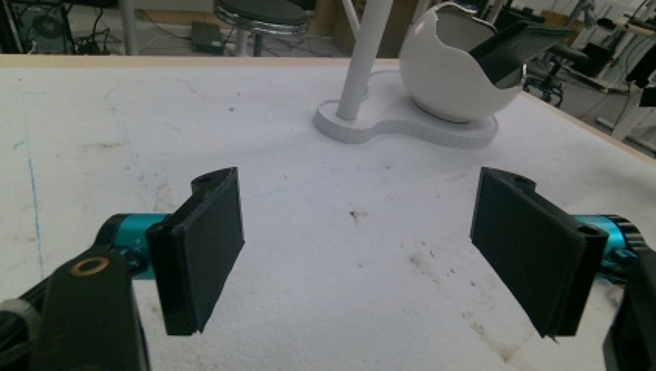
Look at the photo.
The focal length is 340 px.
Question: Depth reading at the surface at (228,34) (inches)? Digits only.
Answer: 86.2

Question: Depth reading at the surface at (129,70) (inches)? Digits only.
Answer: 12.5

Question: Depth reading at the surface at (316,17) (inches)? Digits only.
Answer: 106.3

